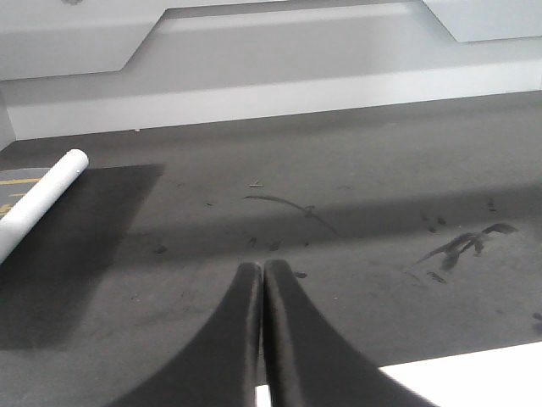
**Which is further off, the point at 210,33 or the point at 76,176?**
The point at 210,33.

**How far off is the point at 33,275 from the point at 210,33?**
23.8 in.

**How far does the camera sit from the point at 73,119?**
35.9 in.

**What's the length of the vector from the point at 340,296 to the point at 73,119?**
29.8 in.

